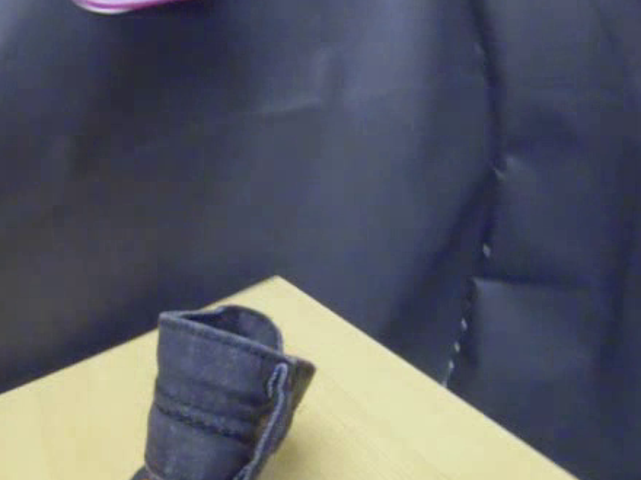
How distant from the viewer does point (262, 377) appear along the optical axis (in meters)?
0.116

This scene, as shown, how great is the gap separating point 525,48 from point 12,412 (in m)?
0.867

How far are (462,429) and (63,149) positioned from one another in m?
0.430

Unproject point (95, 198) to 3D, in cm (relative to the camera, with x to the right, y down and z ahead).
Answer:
(-21.6, -5.1, 41.8)

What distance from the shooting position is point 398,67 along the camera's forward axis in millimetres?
596

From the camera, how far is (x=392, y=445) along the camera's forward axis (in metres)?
0.298

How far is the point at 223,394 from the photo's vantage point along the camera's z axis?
0.114 meters

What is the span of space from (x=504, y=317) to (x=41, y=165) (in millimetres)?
817

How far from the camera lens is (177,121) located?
1.473 ft

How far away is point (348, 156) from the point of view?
0.595 meters

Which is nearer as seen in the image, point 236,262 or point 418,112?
point 236,262

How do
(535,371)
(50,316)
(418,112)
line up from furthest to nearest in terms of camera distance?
(535,371)
(418,112)
(50,316)

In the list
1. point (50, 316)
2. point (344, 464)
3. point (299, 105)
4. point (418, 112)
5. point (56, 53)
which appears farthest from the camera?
point (418, 112)

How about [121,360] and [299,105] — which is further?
[299,105]

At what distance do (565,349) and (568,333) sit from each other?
3.7 centimetres

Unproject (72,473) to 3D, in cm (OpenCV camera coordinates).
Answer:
(-18.2, 20.5, 27.9)

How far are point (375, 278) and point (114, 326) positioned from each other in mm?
362

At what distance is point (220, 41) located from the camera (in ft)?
1.476

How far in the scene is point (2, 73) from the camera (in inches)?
12.31

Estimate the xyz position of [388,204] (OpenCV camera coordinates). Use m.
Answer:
(0.095, -0.056, 0.641)

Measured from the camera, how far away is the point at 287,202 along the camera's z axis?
1.859 feet

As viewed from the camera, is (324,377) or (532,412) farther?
(532,412)

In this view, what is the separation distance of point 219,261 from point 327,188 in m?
0.172
